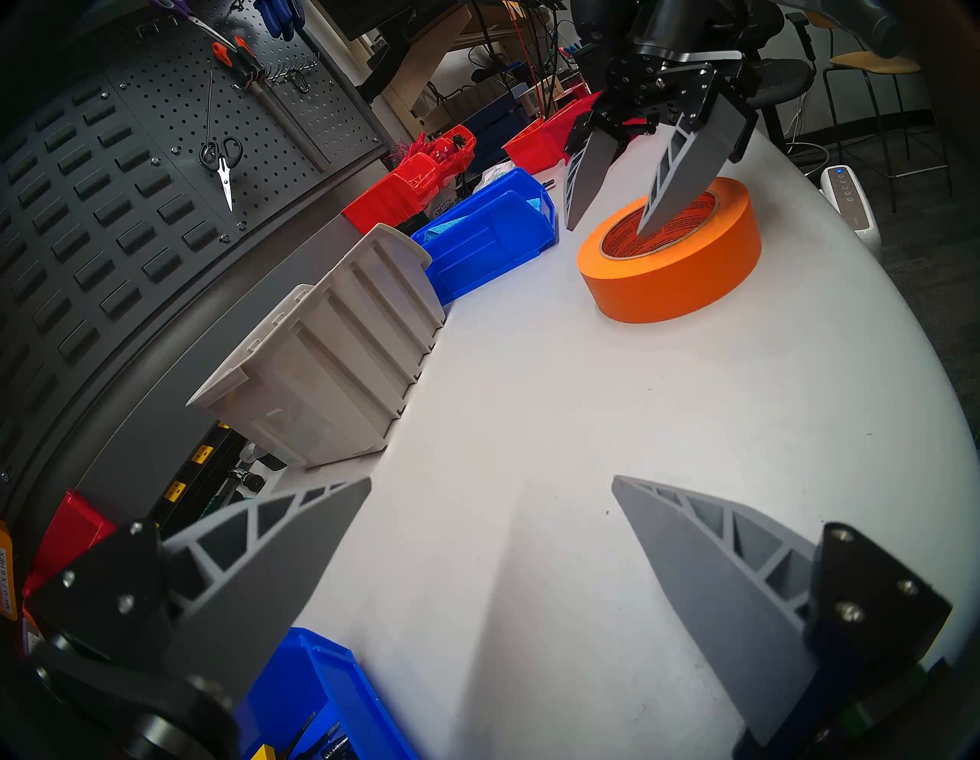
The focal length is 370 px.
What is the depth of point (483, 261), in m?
0.419
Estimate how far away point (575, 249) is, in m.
0.362
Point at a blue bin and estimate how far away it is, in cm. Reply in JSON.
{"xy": [502, 230], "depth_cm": 39.1}
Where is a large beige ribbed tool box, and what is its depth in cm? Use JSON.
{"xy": [314, 386], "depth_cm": 26.1}
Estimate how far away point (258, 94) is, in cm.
53.3
